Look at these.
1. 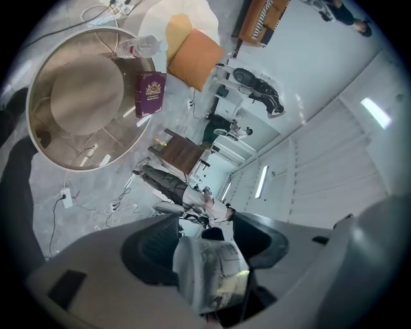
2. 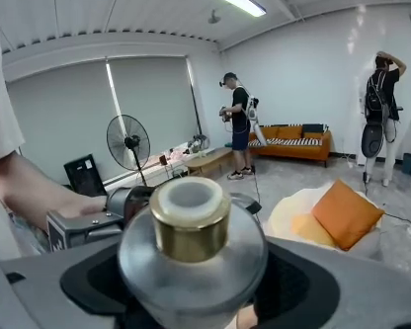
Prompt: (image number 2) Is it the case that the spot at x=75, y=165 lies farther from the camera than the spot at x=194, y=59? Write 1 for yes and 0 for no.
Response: 0

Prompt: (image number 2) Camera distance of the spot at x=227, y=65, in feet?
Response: 12.0

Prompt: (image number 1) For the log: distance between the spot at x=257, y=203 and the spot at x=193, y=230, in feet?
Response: 12.0

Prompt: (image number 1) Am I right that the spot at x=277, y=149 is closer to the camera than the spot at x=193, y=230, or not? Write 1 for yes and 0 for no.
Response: 1

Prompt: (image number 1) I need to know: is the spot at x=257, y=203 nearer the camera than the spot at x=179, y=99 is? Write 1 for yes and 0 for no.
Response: 0

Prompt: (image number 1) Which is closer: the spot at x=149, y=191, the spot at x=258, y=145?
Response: spot at x=149, y=191

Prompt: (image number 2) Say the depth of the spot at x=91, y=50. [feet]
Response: 5.7

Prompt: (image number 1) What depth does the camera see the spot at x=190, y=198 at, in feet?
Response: 4.1

